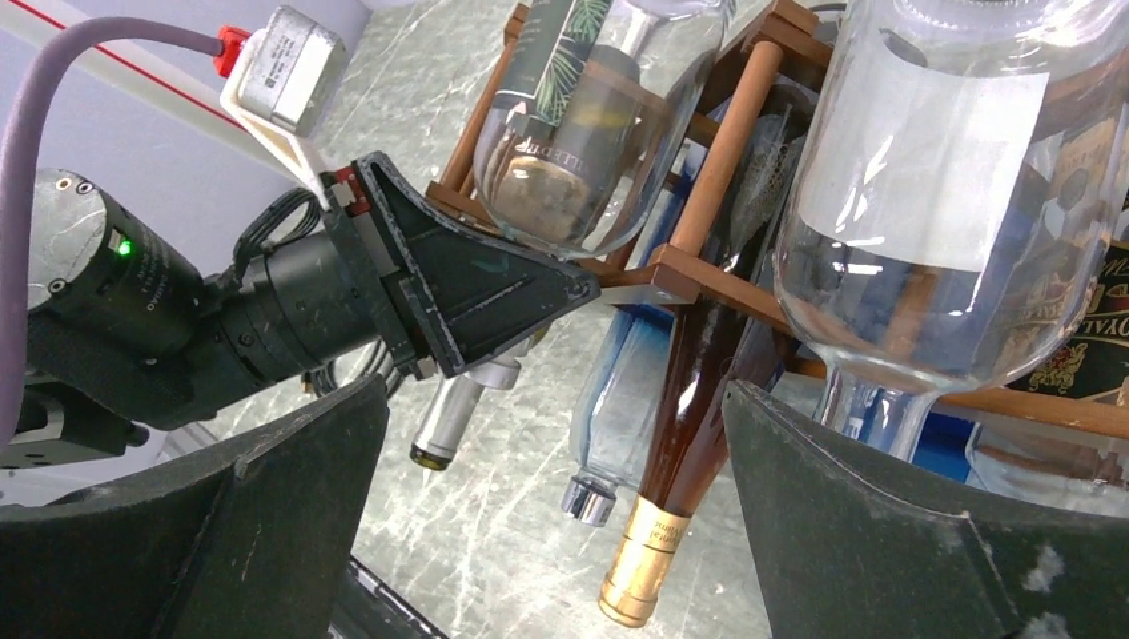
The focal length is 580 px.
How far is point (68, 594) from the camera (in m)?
0.06
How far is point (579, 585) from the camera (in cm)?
45.5
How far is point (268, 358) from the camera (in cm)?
24.0
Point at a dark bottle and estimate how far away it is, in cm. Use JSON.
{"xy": [727, 349], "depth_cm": 28.3}
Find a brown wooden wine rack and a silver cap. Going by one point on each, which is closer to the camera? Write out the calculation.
Brown wooden wine rack: pixel (774, 47), depth: about 23.6 cm
Silver cap: pixel (590, 498), depth: about 38.3 cm
Compare the depths: 23.6 < 38.3
Answer: brown wooden wine rack
